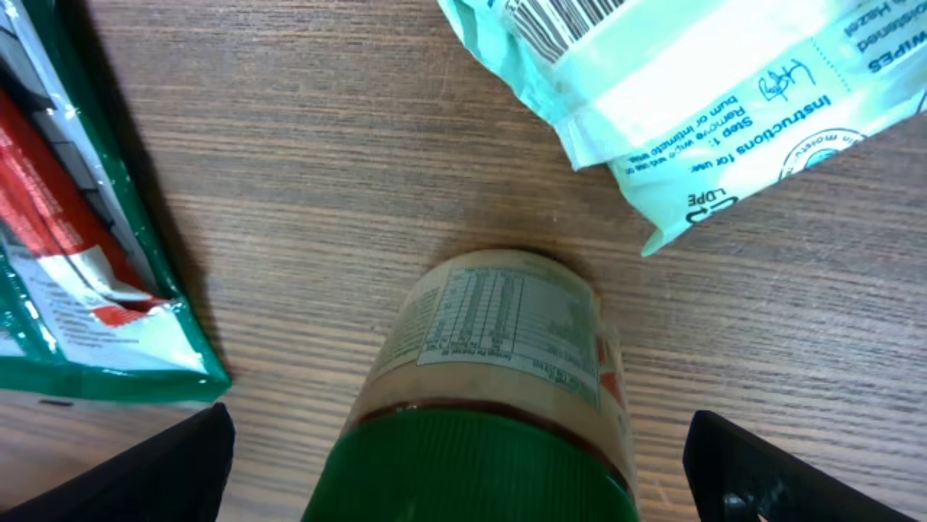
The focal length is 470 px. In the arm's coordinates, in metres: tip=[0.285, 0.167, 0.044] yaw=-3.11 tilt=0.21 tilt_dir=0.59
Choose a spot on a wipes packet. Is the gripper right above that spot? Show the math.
Wipes packet: pixel (710, 93)
Where the gripper would land: (493, 281)
Error right in the image ≈ 0.038 m
Error up in the image ≈ 0.063 m
Image right, in the arm's axes = (cos(yaw), sin(yaw)) = (cos(-3.11), sin(-3.11)) = (-1.000, -0.032)
Image up, in the arm's axes = (-sin(yaw), cos(yaw)) = (0.032, -1.000)
Move = error right × image right + error up × image up = 0.038 × (-1.000, -0.032) + 0.063 × (0.032, -1.000) = (-0.036, -0.064) m
Target = tip + move = (0.285, 0.167) + (-0.036, -0.064) = (0.249, 0.103) m
Distance to move = √((-0.036)² + (-0.064)²) = 0.073 m
Lined up (within 0.02 m)? 0.073 ≥ 0.02, so no
